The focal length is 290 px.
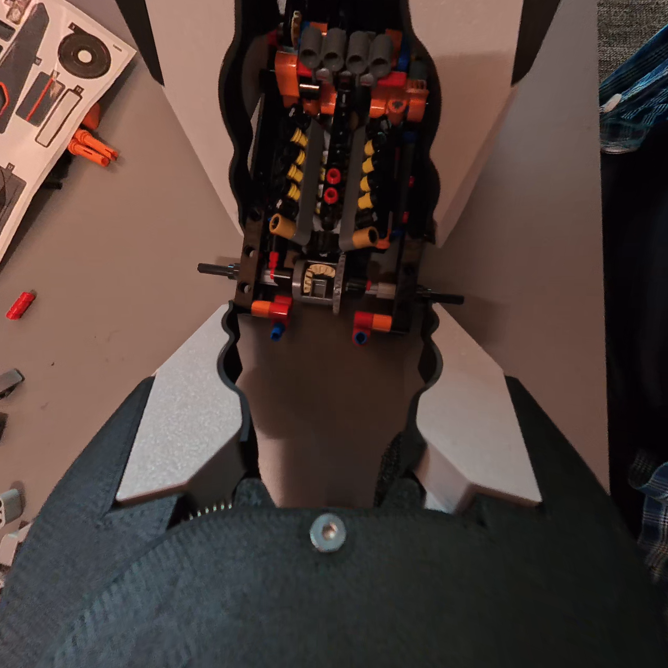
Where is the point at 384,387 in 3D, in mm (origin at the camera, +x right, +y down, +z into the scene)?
(26, 27, 150)

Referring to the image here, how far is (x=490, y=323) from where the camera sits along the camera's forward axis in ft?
0.49

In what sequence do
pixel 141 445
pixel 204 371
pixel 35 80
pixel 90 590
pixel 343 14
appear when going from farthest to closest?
pixel 35 80 → pixel 343 14 → pixel 204 371 → pixel 141 445 → pixel 90 590

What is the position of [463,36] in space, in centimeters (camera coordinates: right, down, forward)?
(3.2, -7.4, 7.1)

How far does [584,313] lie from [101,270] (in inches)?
9.93

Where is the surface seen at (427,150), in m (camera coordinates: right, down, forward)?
(0.031, -0.061, 0.096)

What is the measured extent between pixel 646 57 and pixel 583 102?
0.15 metres

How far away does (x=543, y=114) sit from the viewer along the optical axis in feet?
0.50

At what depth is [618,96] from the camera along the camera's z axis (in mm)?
241

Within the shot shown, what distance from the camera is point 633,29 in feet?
3.00

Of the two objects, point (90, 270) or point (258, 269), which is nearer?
point (258, 269)

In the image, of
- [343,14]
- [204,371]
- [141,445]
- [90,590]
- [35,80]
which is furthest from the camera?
[35,80]

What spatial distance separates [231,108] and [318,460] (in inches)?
5.98

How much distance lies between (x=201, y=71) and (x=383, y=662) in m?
0.14

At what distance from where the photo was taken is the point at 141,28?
3.11 inches

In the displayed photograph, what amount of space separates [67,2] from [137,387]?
211 mm

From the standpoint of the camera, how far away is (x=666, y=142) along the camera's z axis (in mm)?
228

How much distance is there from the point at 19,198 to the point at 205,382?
15.9 centimetres

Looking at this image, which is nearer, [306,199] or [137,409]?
[137,409]

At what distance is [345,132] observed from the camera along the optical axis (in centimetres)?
11.9

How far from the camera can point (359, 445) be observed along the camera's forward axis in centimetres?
14.9

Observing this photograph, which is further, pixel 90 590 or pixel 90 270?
pixel 90 270

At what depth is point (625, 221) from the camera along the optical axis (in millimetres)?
218
